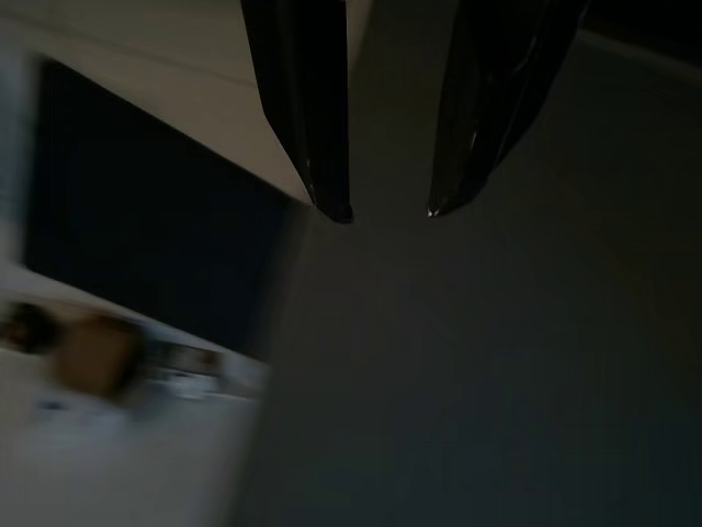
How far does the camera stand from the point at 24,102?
91.3cm

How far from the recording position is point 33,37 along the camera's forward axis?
0.839 m

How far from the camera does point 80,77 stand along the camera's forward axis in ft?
2.876

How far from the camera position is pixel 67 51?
84.9 cm

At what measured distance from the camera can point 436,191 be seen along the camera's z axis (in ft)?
0.336

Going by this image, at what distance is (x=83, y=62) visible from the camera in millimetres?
858

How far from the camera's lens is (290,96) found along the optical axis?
0.072 m
